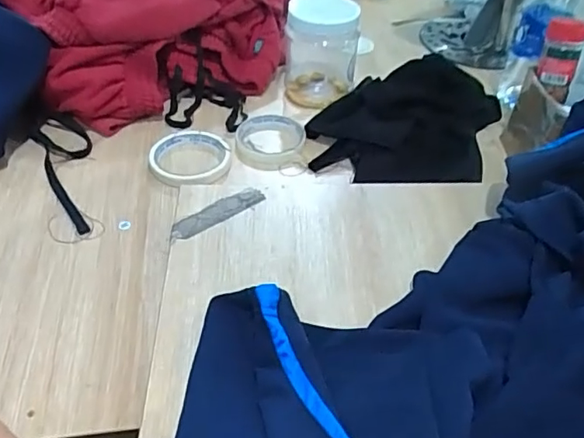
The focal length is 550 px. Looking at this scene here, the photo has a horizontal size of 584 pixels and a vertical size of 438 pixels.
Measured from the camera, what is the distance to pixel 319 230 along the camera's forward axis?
525 mm

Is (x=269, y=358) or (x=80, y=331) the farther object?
(x=80, y=331)

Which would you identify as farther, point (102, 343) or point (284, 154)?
point (284, 154)

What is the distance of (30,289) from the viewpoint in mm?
511

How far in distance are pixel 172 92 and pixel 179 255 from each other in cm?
32.6

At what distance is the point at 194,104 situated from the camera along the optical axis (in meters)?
0.75

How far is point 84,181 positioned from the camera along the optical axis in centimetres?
64.8

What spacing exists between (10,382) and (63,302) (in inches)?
3.34

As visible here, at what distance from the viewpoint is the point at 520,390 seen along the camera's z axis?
0.35 meters

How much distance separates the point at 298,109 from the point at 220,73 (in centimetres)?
12.4

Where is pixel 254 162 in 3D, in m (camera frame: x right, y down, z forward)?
(-0.046, -0.068, 0.662)

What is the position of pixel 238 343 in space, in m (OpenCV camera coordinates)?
(-0.040, 0.094, 0.414)

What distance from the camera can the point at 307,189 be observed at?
60.3 centimetres

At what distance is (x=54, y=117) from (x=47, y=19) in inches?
4.68

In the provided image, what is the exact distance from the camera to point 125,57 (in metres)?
0.69

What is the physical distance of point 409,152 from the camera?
0.67 meters

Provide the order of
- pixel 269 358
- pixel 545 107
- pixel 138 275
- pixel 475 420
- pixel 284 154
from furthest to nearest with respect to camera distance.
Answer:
pixel 284 154, pixel 545 107, pixel 138 275, pixel 269 358, pixel 475 420

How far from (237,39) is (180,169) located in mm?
226

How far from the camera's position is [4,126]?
2.020 ft

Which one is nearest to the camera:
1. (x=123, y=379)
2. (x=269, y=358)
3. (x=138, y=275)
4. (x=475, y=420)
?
(x=475, y=420)

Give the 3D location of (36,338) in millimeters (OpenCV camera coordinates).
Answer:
(-220, 102, 471)

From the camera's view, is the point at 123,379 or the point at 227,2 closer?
the point at 123,379

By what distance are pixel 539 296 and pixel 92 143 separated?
0.53 metres
